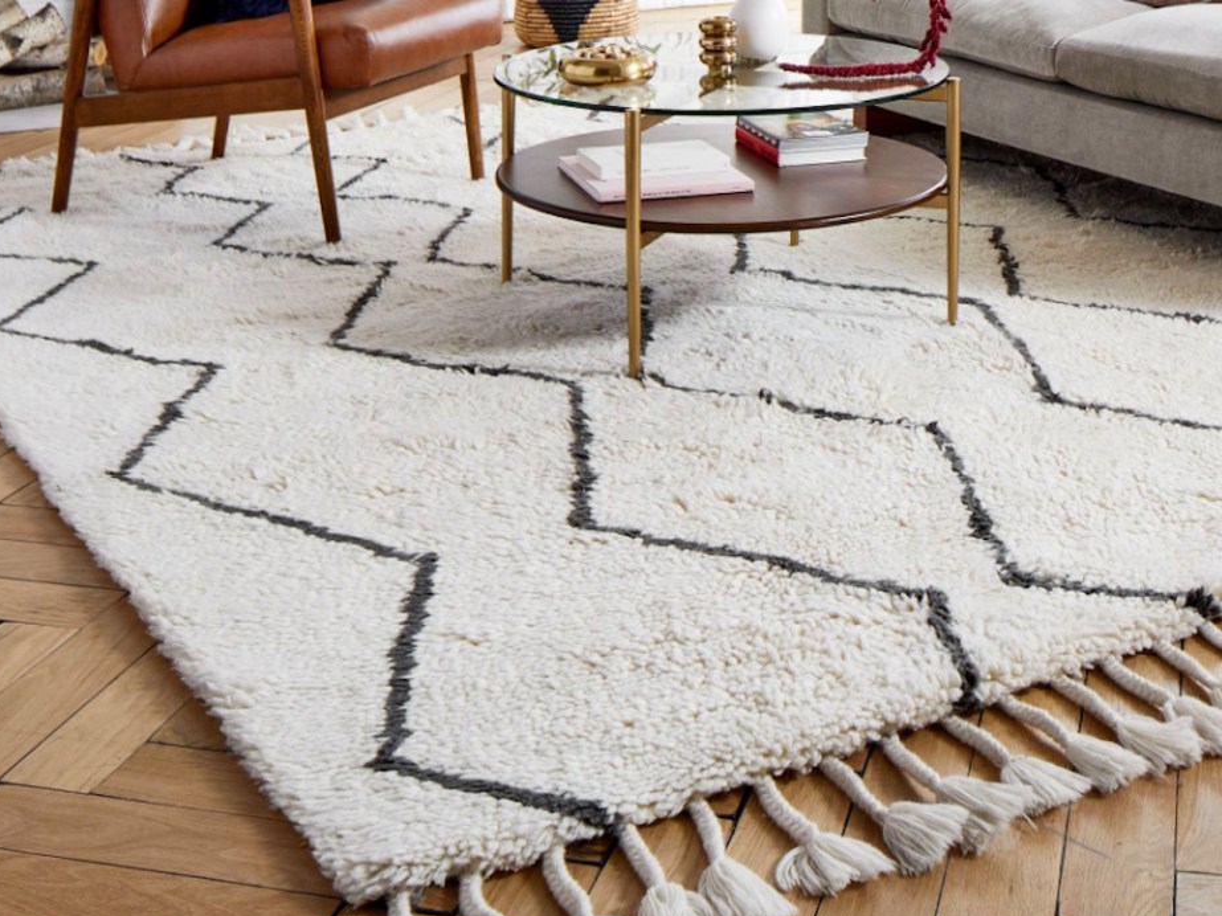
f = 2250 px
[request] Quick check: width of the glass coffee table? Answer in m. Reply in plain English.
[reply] Width-wise, the glass coffee table comes in at 0.70 meters.
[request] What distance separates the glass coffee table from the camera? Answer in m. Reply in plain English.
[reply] The camera is separated from the glass coffee table by 3.34 meters.
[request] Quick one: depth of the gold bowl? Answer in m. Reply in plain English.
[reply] The gold bowl is at a depth of 3.47 meters.
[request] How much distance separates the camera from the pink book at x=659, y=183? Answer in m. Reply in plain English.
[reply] The estimated depth of the pink book at x=659, y=183 from the camera is 3.43 meters.
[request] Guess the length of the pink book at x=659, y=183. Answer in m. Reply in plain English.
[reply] A ruler laid along the pink book at x=659, y=183 would read about 0.30 meters.
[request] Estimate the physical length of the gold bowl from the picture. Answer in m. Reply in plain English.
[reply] The true length of the gold bowl, not its pixel size, is 0.15 meters.
